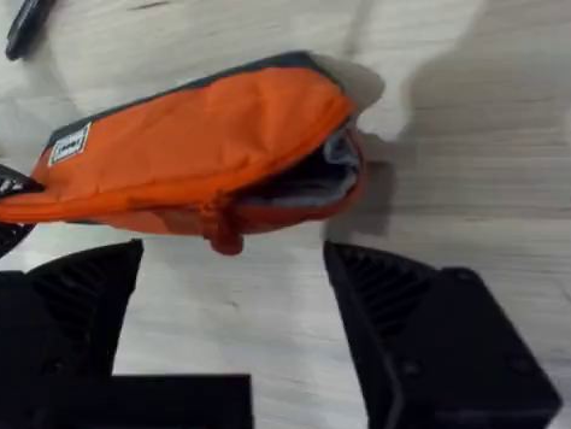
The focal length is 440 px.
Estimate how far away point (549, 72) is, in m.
0.200
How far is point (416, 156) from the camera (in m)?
0.238
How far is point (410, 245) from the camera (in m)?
0.257
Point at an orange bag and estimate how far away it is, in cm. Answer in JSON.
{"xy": [221, 160], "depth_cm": 19.3}
